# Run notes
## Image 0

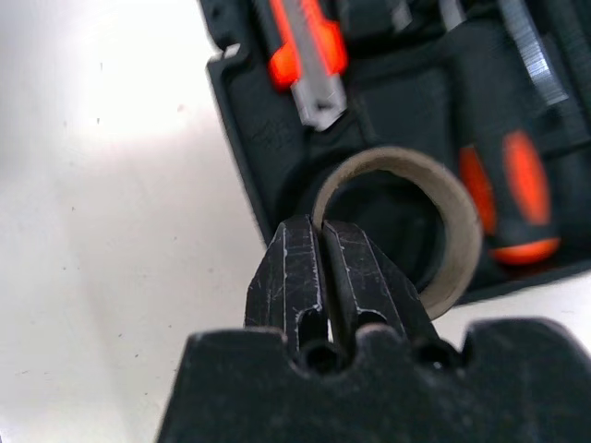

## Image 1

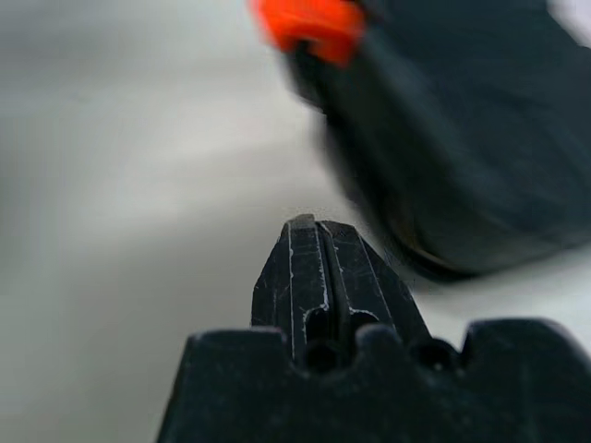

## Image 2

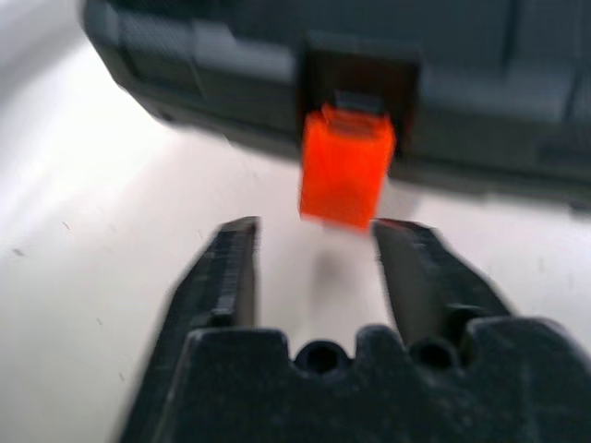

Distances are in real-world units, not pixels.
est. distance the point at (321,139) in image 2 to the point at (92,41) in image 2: 0.10 metres
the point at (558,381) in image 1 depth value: 0.05 metres
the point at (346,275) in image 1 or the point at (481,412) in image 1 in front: the point at (481,412) in image 1
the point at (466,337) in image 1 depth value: 0.06 metres
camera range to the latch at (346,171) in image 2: 0.11 metres
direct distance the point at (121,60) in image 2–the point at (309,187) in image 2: 0.09 metres
